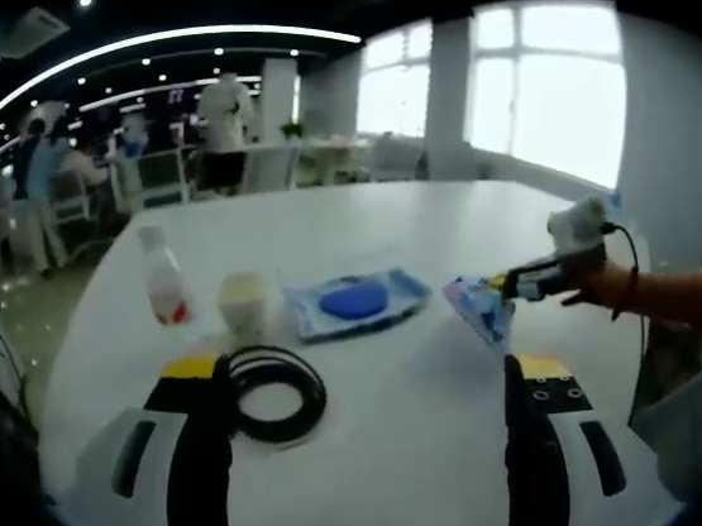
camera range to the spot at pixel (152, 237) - 0.22 m
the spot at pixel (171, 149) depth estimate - 1.62 m
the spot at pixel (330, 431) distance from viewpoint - 0.22 m
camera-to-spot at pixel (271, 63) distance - 4.29 m
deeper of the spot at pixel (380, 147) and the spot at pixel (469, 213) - the spot at pixel (380, 147)
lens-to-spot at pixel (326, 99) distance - 4.91 m
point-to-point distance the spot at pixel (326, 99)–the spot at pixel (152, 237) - 5.82 m
